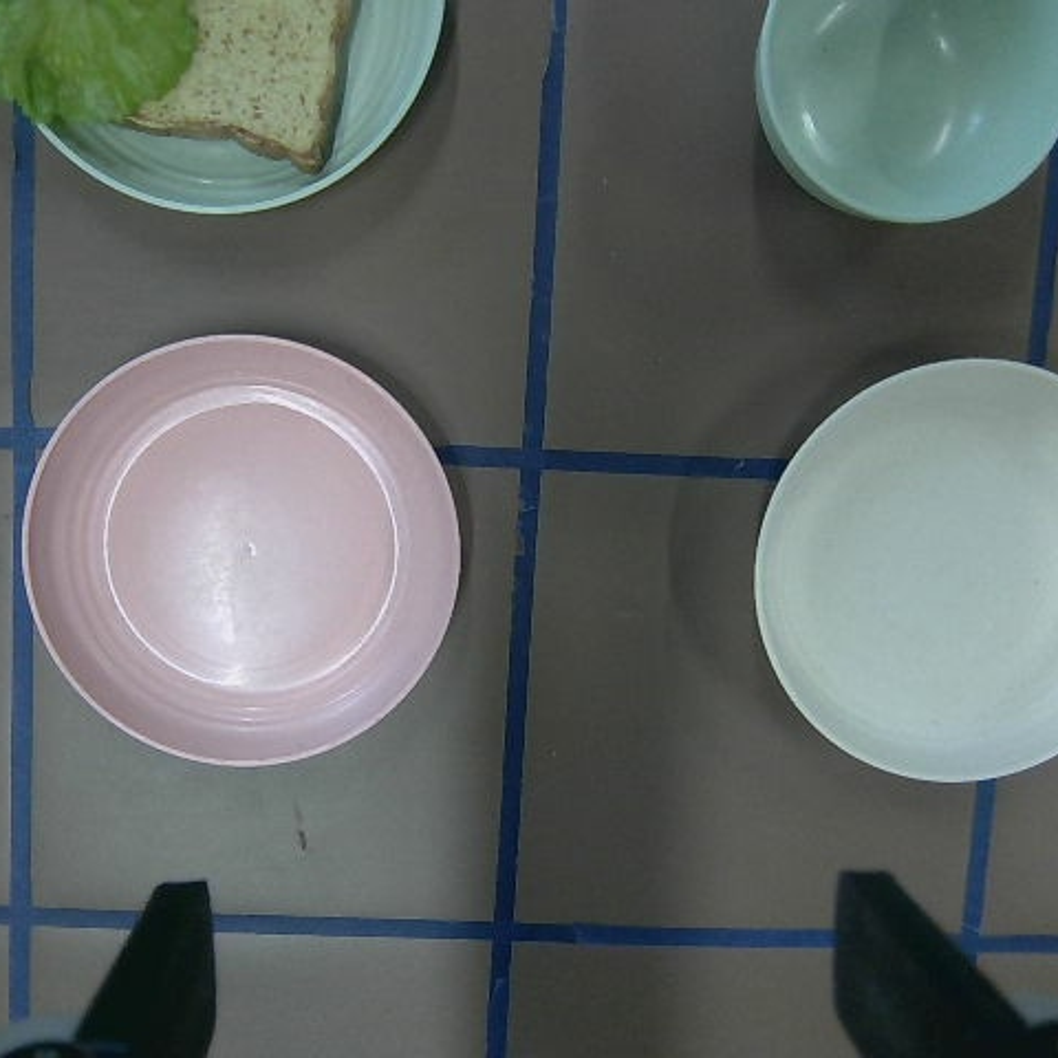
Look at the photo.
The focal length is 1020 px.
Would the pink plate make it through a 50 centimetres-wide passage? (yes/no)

Yes.

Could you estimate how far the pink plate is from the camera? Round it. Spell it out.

Fifty centimetres.

